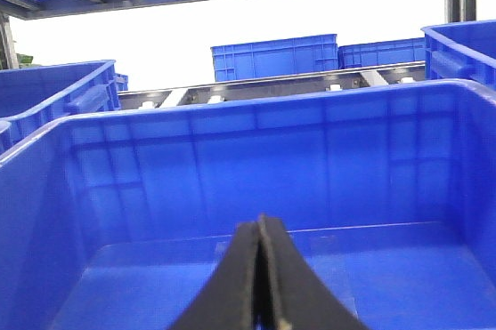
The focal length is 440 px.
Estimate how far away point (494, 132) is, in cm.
36.7
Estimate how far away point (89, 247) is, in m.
0.490
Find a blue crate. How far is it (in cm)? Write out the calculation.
Pixel: (308, 54)
Opposite edges: (213, 64), (337, 51)
Size in pixels = √((337 - 213)² + (64 - 51)²) = 125 px
Actual size ≈ 41.6 cm
Distance from the camera = focal length × actual size / size in pixels = 440 × 41.6 / 125 = 146.4 cm
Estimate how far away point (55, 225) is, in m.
0.429
